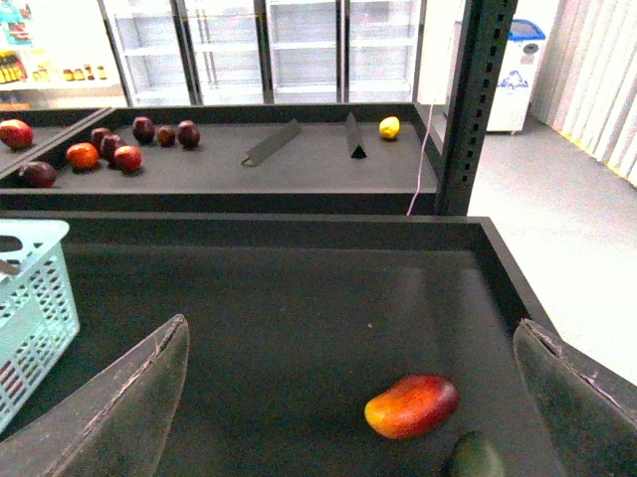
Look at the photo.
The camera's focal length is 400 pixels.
> How do I reposition the tool tip sideways and up or down so it's aimed at the dark green fruit at (477, 458)? No need to be exact. Reply in plain English.
16 cm to the right and 33 cm down to line up with the dark green fruit at (477, 458).
> What advance is still needed to bring the fingertips level with the dark green fruit at (477, 458)? No need to be exact. Tell me briefly.
17 cm from the fingertips.
